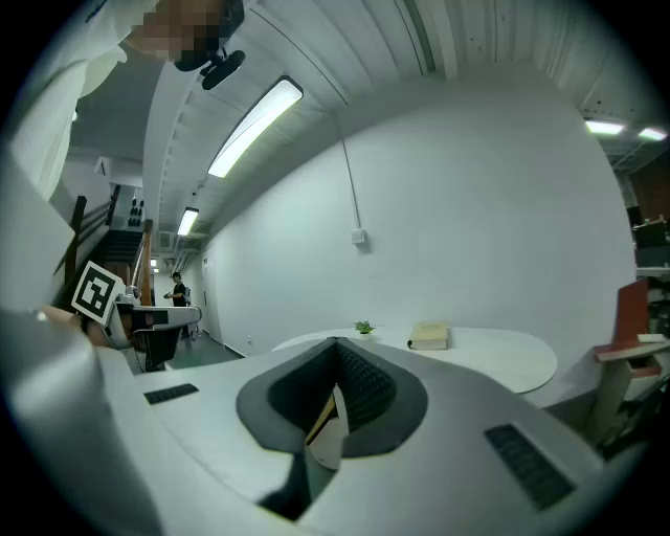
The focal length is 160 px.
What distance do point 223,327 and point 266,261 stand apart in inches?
87.07

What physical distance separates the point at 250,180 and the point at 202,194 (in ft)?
3.297

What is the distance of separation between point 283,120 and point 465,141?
1.612 m

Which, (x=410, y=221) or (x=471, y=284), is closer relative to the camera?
(x=471, y=284)

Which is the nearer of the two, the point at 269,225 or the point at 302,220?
the point at 302,220

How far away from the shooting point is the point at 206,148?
4.224ft

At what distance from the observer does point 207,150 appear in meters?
1.322

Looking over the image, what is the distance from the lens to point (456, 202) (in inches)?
28.66

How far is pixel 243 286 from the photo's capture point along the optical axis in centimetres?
206.4

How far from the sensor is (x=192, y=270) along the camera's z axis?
4.491 metres

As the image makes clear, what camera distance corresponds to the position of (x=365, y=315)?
3.341 ft

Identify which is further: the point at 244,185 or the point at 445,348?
the point at 244,185

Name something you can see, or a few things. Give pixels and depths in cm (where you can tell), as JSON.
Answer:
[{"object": "table", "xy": [504, 360]}, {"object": "book", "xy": [429, 336], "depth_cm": 57.5}]

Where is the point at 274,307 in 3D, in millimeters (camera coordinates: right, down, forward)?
(-674, 470, 1603)

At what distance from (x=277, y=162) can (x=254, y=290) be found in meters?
1.609

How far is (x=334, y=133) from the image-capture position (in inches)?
47.43

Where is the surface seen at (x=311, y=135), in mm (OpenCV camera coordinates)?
(-272, -1323, 1371)

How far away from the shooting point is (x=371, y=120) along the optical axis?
1009 mm
